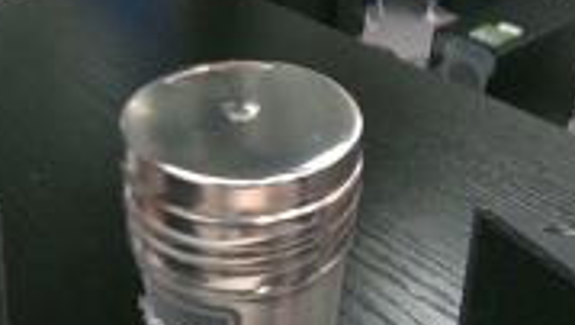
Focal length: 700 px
What's the range from the camera to the ribbed metal cylinder seen at (239,262) (inches)? Format: JSON

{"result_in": 4.4}

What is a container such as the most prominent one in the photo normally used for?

Holding or storing contents

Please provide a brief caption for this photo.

Shiny metal canister on dark wood grain

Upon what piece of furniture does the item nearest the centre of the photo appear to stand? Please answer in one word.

Table

